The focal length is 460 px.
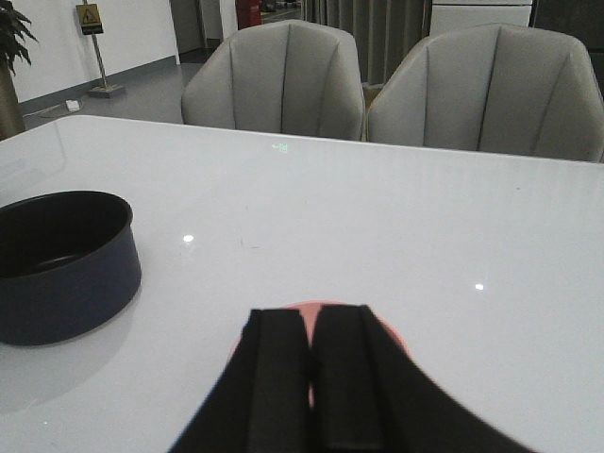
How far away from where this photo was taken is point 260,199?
2.259 feet

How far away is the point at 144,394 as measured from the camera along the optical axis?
15.25 inches

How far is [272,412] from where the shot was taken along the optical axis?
7.7 centimetres

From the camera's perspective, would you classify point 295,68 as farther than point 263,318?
Yes

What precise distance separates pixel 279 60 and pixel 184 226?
0.709 meters

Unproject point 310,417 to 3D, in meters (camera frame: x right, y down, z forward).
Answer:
(0.001, 0.036, 0.083)

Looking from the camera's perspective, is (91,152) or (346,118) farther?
(346,118)

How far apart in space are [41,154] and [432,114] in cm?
82.5

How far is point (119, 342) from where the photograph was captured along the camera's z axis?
441mm

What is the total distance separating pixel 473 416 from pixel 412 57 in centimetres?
107.3

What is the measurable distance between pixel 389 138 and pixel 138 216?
60.7cm

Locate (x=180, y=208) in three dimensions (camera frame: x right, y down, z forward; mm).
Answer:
(-182, -13, 676)

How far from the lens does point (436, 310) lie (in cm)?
46.0

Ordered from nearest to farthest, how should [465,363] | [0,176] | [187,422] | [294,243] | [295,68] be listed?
[187,422]
[465,363]
[294,243]
[0,176]
[295,68]

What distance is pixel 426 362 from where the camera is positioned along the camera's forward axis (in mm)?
403

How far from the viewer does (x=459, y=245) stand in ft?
1.832

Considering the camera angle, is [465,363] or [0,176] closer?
[465,363]

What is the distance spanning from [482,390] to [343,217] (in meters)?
0.305

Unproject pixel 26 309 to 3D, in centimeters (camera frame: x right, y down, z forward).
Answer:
(-24.7, 8.2, 41.3)

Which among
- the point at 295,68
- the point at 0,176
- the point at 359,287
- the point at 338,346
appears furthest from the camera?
the point at 295,68

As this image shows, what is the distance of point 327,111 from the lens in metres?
1.123

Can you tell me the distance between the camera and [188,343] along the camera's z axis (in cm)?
43.5

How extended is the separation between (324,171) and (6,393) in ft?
1.714
